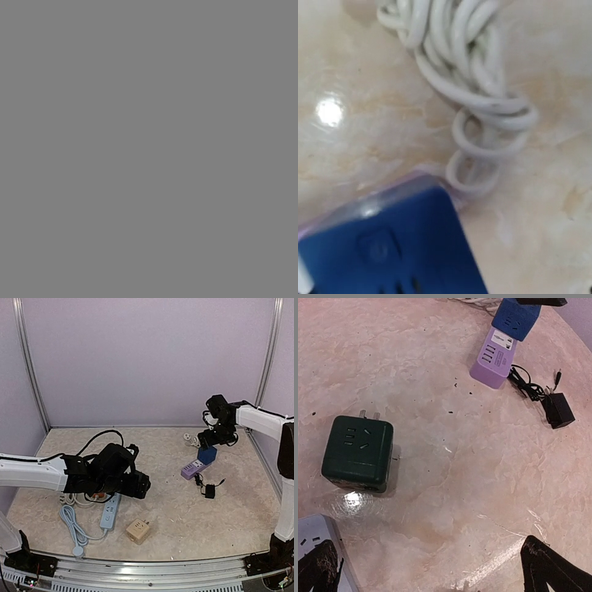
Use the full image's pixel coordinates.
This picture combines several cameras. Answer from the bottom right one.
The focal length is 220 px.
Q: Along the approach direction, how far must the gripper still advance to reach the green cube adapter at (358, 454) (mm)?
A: Roughly 91 mm.
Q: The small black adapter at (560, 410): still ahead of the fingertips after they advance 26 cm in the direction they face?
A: no
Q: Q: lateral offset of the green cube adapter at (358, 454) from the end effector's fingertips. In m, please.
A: That's 0.057 m left.
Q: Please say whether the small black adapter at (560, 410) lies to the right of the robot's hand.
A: yes
